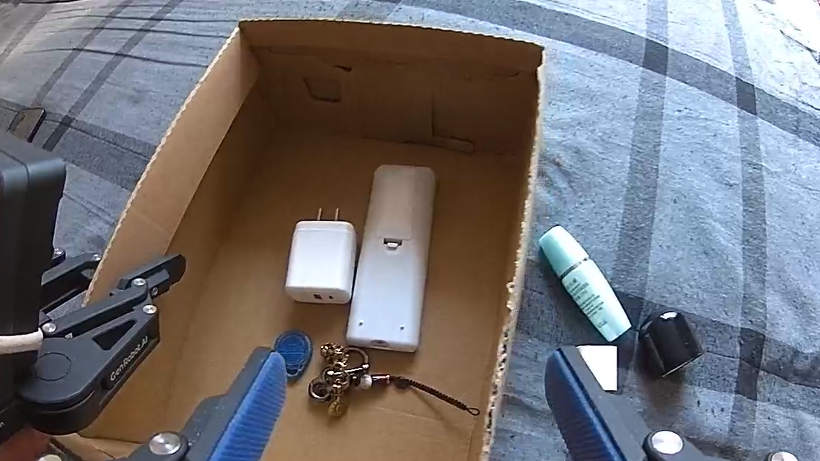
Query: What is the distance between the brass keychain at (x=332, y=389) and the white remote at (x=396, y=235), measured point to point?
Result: Around 10.9 cm
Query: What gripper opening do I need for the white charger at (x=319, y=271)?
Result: Around 4.5 cm
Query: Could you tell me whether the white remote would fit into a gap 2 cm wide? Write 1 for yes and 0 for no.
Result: 0
